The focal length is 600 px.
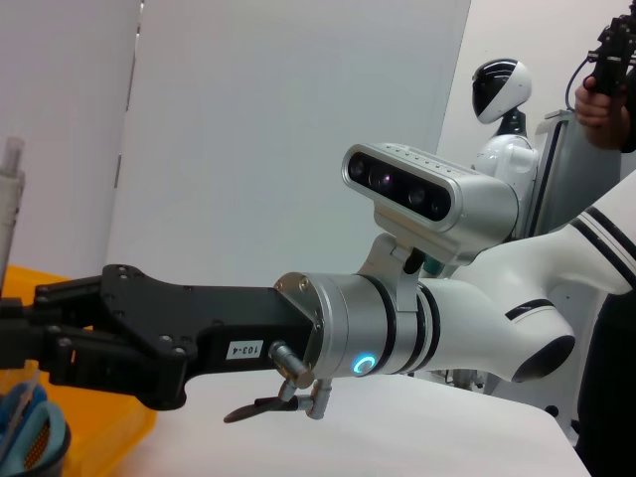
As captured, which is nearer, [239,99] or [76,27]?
[76,27]

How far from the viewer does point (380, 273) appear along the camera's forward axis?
360mm

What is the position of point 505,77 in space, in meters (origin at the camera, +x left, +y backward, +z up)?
(-0.634, -1.992, 0.536)

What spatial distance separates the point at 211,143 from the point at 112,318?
0.529 metres

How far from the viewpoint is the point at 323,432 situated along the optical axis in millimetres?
562

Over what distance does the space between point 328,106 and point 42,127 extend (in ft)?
1.070

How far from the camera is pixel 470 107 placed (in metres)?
2.272

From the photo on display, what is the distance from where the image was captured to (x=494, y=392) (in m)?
1.990

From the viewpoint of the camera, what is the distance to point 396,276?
0.349 m

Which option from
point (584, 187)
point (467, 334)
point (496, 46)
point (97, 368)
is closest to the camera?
point (97, 368)

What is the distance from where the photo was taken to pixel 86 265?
0.780 meters

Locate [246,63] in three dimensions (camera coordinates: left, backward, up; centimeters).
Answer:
(7.9, -75.3, 22.1)

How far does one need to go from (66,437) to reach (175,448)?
8.81 inches

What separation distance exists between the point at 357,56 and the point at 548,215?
140.4 cm

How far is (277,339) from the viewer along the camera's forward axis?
31.4 cm

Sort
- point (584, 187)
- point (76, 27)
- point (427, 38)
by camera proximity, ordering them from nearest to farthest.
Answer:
1. point (76, 27)
2. point (427, 38)
3. point (584, 187)

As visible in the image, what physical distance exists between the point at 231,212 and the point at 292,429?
326 mm

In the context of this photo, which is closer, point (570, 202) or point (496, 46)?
point (570, 202)

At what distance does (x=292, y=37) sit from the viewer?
741 millimetres

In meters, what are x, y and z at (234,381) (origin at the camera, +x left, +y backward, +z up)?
(0.081, -0.642, -0.148)

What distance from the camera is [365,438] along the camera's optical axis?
564 millimetres

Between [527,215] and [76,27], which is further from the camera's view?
[527,215]
